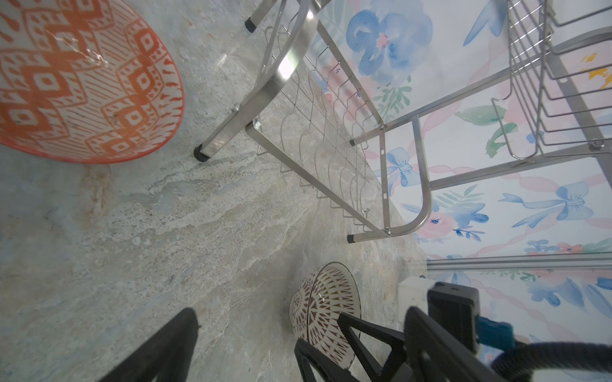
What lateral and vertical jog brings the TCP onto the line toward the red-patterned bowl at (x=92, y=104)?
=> Left by 15.6 centimetres, up by 7.3 centimetres.
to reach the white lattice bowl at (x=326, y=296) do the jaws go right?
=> Yes.
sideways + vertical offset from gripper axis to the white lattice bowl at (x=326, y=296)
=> Right by 3.8 centimetres, down by 16.5 centimetres.
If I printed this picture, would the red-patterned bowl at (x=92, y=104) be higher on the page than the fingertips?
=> Yes.
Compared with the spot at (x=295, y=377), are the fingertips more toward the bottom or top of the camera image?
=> Top.
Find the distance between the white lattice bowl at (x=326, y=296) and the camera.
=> 30.0 centimetres.
